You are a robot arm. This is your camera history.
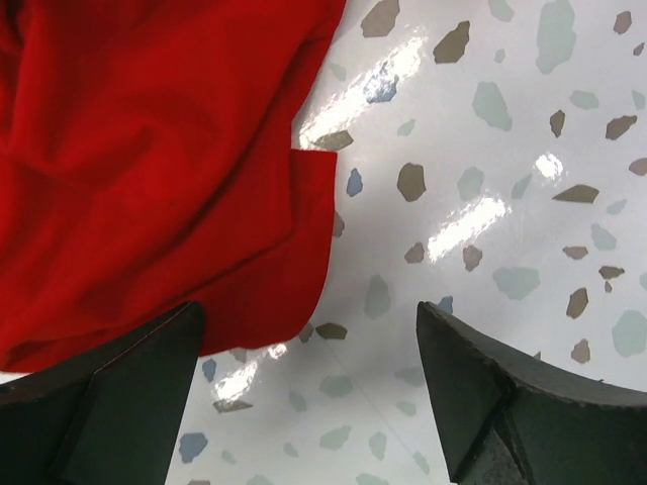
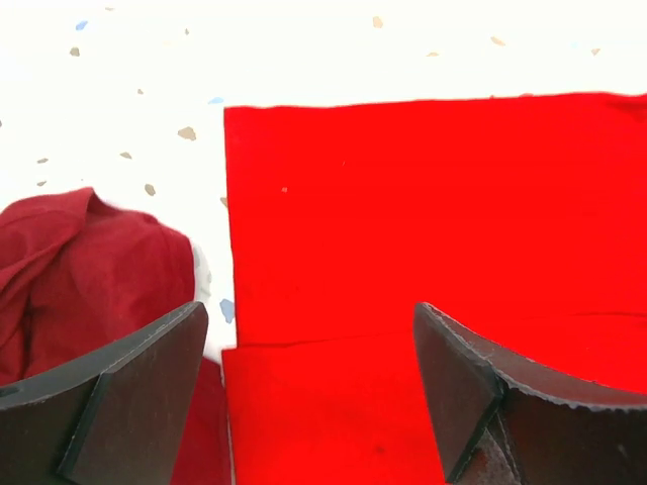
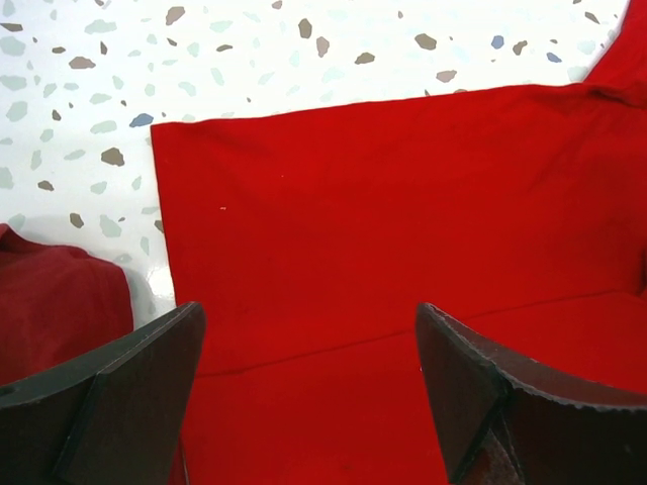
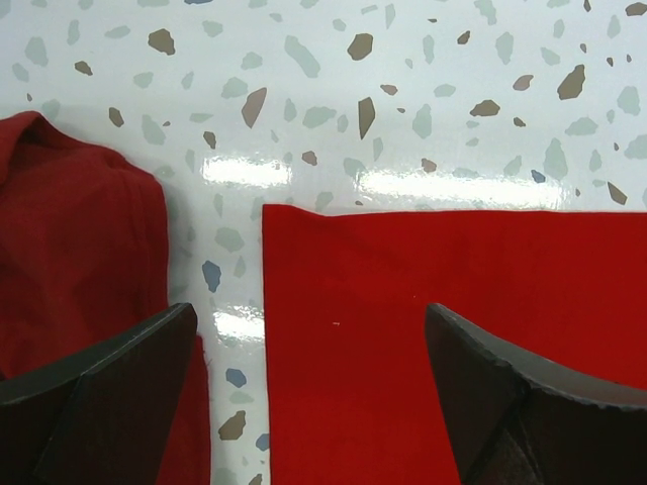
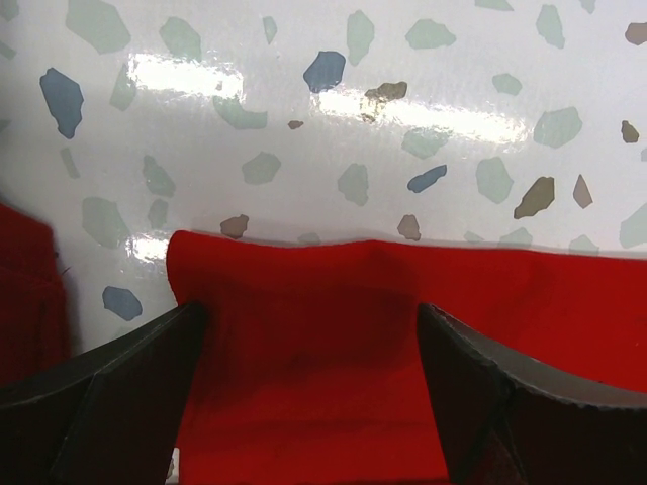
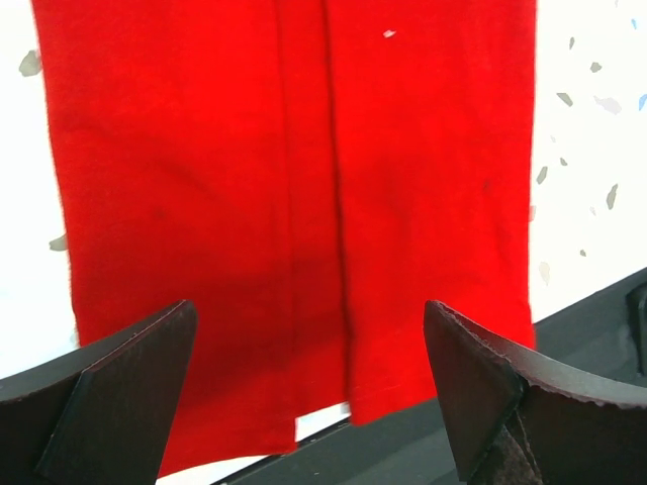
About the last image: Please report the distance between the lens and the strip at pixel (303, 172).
178 millimetres.
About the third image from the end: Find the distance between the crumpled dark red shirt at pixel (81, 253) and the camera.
192 millimetres.
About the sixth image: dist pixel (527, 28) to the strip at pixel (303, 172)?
151 millimetres.
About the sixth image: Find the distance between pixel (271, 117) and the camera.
168 millimetres.
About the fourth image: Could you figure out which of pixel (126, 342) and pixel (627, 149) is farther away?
Pixel (627, 149).
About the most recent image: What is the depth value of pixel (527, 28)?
213 millimetres.
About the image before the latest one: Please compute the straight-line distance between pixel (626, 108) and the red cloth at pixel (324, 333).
146 millimetres.
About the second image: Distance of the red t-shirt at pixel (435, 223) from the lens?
336 millimetres.
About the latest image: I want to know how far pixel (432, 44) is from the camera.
192 millimetres.
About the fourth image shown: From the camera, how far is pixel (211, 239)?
267 millimetres.
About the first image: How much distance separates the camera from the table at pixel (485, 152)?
164 millimetres.
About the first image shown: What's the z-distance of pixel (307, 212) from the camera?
162 millimetres.
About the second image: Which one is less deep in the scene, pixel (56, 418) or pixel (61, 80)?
Pixel (56, 418).
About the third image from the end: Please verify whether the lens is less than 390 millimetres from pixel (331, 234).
Yes.
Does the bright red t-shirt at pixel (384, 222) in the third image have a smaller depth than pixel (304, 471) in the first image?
No.
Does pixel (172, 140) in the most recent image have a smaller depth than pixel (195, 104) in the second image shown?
Yes.
